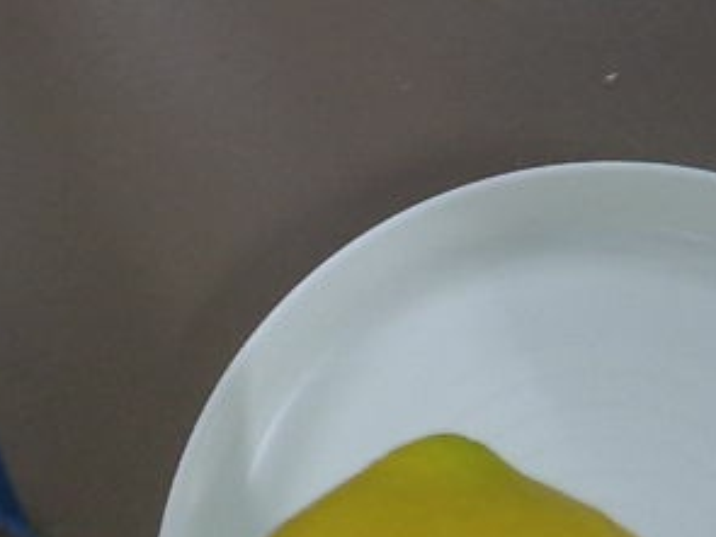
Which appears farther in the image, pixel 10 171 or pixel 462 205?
pixel 10 171

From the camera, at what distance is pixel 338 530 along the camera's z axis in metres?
0.174

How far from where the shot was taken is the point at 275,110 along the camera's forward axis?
0.833 ft

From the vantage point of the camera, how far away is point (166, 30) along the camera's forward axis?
25.7cm

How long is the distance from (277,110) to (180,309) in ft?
0.163

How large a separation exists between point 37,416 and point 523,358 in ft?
0.348

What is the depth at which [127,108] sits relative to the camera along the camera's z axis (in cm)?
25.5

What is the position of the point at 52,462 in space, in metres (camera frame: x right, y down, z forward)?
(-0.066, 0.042, 0.245)

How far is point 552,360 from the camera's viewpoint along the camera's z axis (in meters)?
0.238

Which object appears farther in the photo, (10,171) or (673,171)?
(10,171)

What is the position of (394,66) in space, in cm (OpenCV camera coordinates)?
(0.8, -4.6, 25.4)

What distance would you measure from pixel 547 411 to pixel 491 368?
0.015 metres

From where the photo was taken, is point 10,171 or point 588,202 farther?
point 10,171

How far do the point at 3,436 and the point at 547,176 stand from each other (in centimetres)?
13.0

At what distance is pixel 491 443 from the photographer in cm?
23.7

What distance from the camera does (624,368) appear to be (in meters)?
0.237

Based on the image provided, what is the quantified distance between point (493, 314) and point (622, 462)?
4.0 centimetres

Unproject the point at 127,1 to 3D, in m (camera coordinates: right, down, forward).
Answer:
(-0.053, -0.062, 0.259)

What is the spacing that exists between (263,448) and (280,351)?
0.068 ft

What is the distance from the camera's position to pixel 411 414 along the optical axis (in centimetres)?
23.7

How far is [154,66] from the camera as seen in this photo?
0.841 feet
